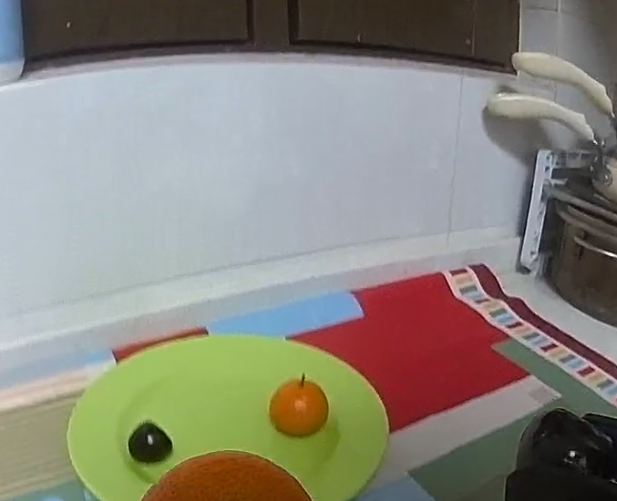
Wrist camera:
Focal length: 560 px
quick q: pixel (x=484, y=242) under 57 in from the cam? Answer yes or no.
yes
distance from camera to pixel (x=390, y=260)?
59 cm
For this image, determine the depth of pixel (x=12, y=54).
36 cm
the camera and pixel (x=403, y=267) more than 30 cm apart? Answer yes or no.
yes
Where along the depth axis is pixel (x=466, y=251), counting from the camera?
65 cm
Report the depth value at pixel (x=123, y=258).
45 cm
